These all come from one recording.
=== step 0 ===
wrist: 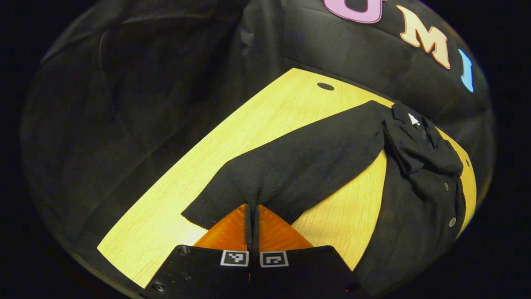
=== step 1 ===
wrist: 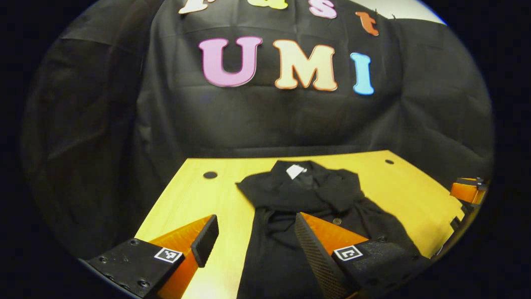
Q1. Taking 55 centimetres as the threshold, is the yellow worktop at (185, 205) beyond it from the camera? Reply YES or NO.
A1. NO

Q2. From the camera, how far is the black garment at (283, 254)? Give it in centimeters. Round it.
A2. It's 24 centimetres away.

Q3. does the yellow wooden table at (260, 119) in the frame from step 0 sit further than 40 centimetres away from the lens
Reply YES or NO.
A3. NO

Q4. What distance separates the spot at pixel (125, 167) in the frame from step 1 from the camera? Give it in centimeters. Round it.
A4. 45 centimetres, roughly.

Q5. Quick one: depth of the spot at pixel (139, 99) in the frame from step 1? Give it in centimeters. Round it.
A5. 55 centimetres from the camera.

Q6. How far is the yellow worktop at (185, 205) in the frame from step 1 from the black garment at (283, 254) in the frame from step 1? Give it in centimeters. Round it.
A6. ~28 centimetres

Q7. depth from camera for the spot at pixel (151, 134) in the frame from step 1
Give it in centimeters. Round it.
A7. The spot at pixel (151, 134) in the frame from step 1 sits about 65 centimetres away.

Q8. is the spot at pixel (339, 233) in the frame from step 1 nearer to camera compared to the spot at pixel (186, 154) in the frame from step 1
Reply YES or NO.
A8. YES

